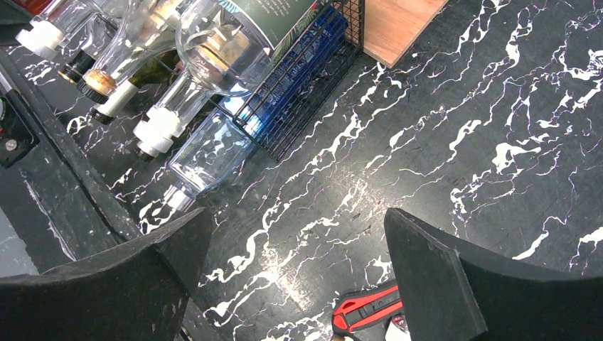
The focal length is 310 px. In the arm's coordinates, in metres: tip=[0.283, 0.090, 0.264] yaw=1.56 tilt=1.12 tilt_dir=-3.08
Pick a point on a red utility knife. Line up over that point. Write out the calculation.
Red utility knife: at (366, 309)
Where the gripper would land: (330, 234)
Offset right in the picture ≈ 0.039 m
Offset up in the picture ≈ -0.087 m
Picture right, in the arm's axes = (cos(yaw), sin(yaw)) = (cos(1.56), sin(1.56)) = (0.011, 1.000)
Picture up, in the arm's axes = (-sin(yaw), cos(yaw)) = (-1.000, 0.011)
Move = offset right × picture right + offset up × picture up = 0.039 × (0.011, 1.000) + (-0.087) × (-1.000, 0.011) = (0.087, 0.038) m
New position = tip + move = (0.283, 0.090) + (0.087, 0.038) = (0.370, 0.128) m
Distance to move = √(0.087² + 0.038²) = 0.095 m
Already lined up (within 0.02 m)? 0.095 ≥ 0.02, so no
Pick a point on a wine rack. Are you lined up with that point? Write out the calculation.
Wine rack: at (299, 114)
Where the gripper would land: (330, 234)
Offset right in the picture ≈ -0.038 m
Offset up in the picture ≈ 0.164 m
Picture right, in the arm's axes = (cos(yaw), sin(yaw)) = (cos(1.56), sin(1.56)) = (0.011, 1.000)
Picture up, in the arm's axes = (-sin(yaw), cos(yaw)) = (-1.000, 0.011)
Move = offset right × picture right + offset up × picture up = -0.038 × (0.011, 1.000) + 0.164 × (-1.000, 0.011) = (-0.164, -0.036) m
New position = tip + move = (0.283, 0.090) + (-0.164, -0.036) = (0.119, 0.054) m
Distance to move = √((-0.164)² + (-0.036)²) = 0.168 m
Lined up (within 0.02 m)? 0.168 ≥ 0.02, so no
